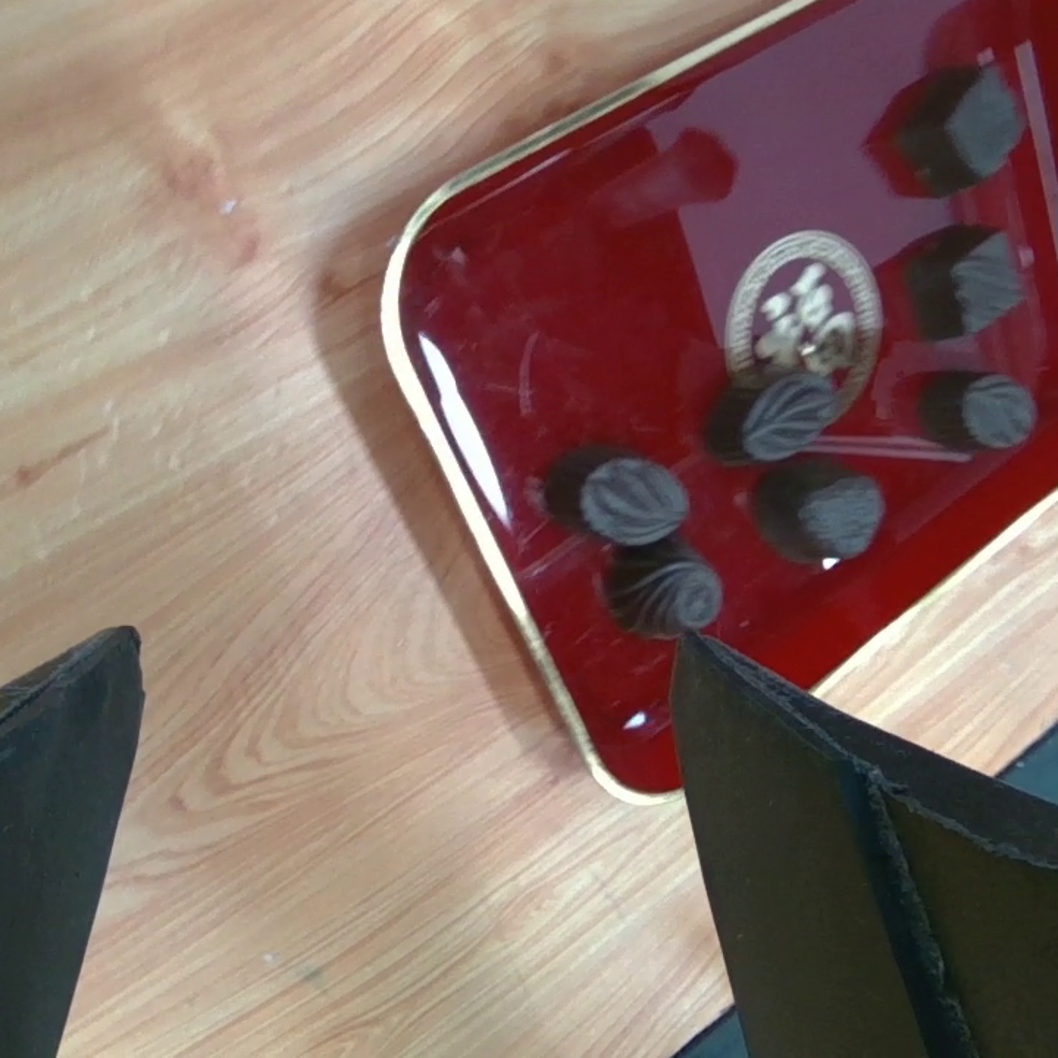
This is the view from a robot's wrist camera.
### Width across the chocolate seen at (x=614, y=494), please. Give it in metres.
0.02 metres

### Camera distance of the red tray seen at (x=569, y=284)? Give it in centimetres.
23 centimetres

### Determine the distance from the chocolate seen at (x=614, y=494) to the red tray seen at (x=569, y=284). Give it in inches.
2 inches

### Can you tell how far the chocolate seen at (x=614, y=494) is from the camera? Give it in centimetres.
23 centimetres

